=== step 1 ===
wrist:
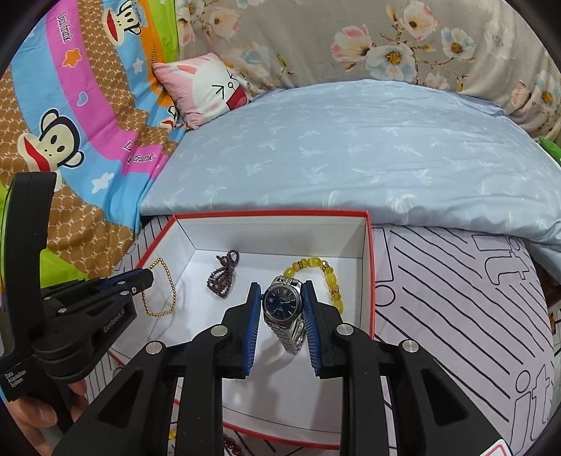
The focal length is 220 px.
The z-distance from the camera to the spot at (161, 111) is 59.3 cm.
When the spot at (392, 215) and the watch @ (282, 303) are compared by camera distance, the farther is the spot at (392, 215).
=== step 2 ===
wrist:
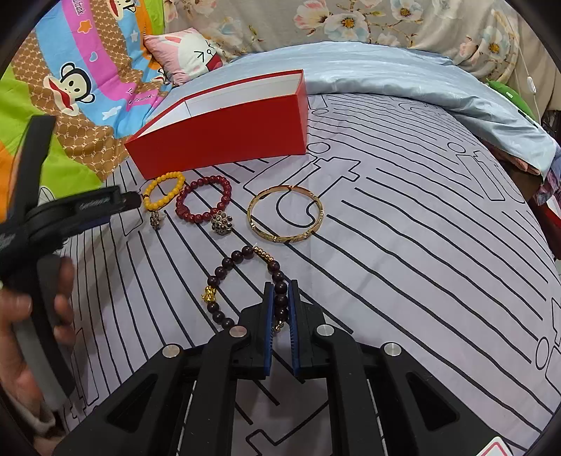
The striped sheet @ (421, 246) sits 12.5 cm from the camera.
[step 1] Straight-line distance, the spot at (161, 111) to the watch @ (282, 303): 80.2 cm.
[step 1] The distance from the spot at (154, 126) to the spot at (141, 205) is 37.3 cm.
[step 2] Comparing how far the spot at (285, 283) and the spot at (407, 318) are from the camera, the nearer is the spot at (407, 318).
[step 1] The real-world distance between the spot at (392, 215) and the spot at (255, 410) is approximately 24.4 cm.
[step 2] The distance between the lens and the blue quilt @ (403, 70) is 35.9 cm.
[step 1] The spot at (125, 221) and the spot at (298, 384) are 41.2 cm apart.
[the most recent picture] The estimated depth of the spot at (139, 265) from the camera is 16.4 cm.
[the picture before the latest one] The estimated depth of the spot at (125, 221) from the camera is 35.2 cm.
